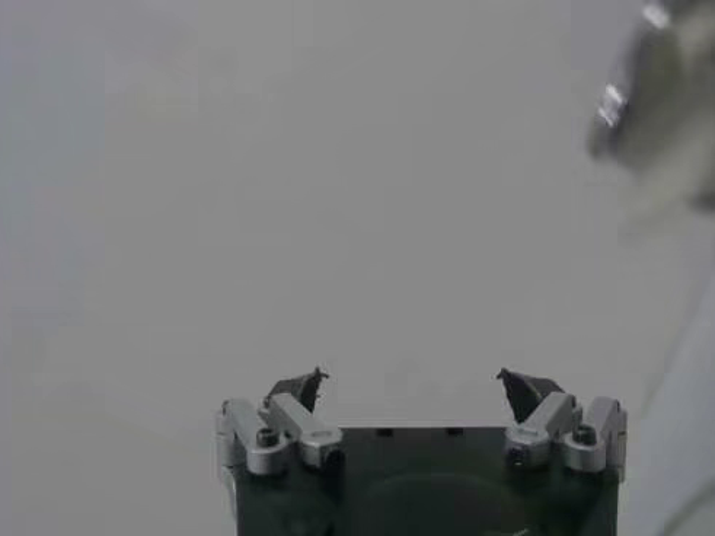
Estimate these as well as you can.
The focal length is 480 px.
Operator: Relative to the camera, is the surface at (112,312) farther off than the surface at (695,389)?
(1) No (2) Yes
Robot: 2
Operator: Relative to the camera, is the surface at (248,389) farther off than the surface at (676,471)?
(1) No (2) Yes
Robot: 2
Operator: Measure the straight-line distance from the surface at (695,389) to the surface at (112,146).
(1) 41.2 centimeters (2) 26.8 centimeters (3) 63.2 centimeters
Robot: 3
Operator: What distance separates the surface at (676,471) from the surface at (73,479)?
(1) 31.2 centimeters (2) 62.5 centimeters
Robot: 2
